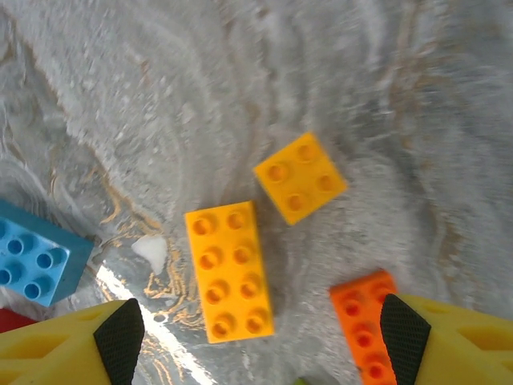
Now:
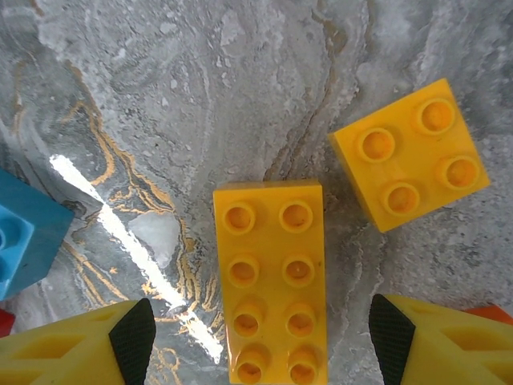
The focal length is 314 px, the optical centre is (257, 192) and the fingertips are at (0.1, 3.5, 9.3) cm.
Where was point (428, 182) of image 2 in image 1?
[309, 191]
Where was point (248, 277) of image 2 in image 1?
[212, 265]
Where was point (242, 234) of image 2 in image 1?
[203, 236]
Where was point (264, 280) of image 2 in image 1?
[222, 265]
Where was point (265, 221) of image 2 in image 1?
[217, 227]
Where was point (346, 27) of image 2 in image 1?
[258, 105]
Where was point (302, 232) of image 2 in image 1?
[241, 230]
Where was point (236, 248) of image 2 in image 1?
[201, 246]
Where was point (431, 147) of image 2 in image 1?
[307, 170]
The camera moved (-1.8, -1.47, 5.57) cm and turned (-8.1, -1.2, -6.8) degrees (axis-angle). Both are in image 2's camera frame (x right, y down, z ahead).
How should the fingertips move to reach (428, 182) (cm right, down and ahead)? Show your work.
Same point in image 1: (309, 191)
Lens distortion: small
Corrected for the turn = (309, 191) rotated by (8.1, 1.2, 6.8) degrees = (319, 153)
Shift in x = 319 − 428 = -109 px
Pixels from centre = 319 − 257 = 62 px
Depth = (focal length × move right − pixels from centre × move ahead) ÷ shift = (314 × (-1.8) − 62 × 5.57) ÷ (-109) = (-565.2 − 345.34) ÷ (-109) = -910.54 ÷ (-109) = 8.4 cm
Right of the camera = (x − centre x) × depth ÷ focal length = (428 − 257) × 8.4 ÷ 314 = 4.6 cm
Down from the camera = (y − centre y) × depth ÷ focal length = (182 − 192) × 8.4 ÷ 314 = -0.3 cm
From the fingertips = (right, down, depth) − fingertips = (4.6, -0.3, 8.4) − (0.1, 3.5, 9.3) = (4.5, -3.8, -0.9) cm
If I closed now, would that point be between the fingertips? no
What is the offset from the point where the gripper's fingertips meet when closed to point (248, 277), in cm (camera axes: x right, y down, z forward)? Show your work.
Same point in image 1: (212, 265)
Lens distortion: small
Corrected for the turn = (212, 265) rotated by (8.1, 1.2, 6.8) degrees = (214, 214)
Shift in y = 214 − 277 = -63 px
Pixels from centre = 214 − 192 = 22 px
Depth = (focal length × move down − pixels from centre × move ahead) ÷ shift = (314 × (-1.47) − 22 × 5.57) ÷ (-63) = (-461.58 − 122.54) ÷ (-63) = -584.12 ÷ (-63) = 9.3 cm
Right of the camera = (x − centre x) × depth ÷ focal length = (248 − 257) × 9.3 ÷ 314 = -0.3 cm
Down from the camera = (y − centre y) × depth ÷ focal length = (277 − 192) × 9.3 ÷ 314 = 2.5 cm
From the fingertips = (right, down, depth) − fingertips = (-0.3, 2.5, 9.3) − (0.1, 3.5, 9.3) = (-0.4, -1.0, 0.0) cm
If I closed now, would that point be between the fingertips? yes
